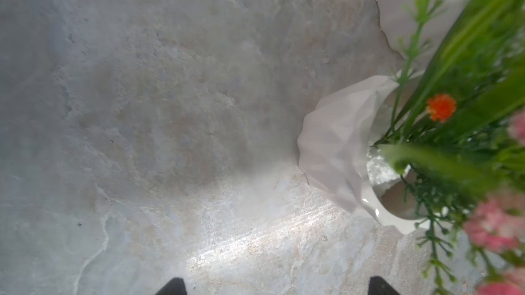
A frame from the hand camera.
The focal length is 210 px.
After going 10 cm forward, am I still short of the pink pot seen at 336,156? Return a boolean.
false
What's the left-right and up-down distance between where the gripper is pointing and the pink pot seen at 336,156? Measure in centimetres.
right 3; up 3
